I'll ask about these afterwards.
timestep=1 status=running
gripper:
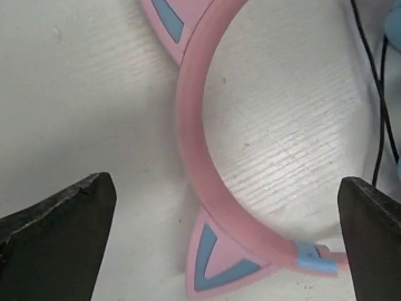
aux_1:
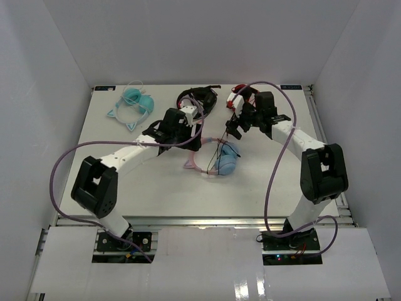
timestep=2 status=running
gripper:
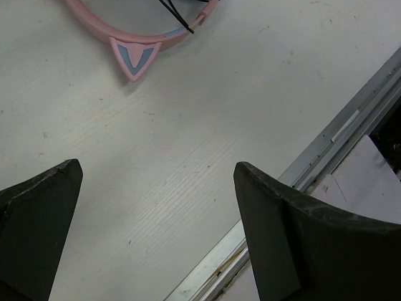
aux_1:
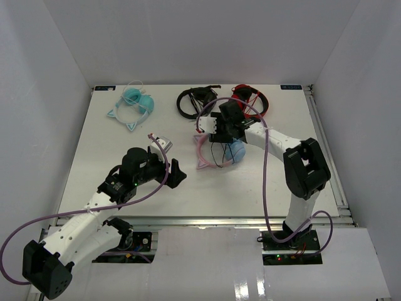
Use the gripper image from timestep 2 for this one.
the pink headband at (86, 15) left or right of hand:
left
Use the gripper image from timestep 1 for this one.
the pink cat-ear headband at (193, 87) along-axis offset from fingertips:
8.3 cm
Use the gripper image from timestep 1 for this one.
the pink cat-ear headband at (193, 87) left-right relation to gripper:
left
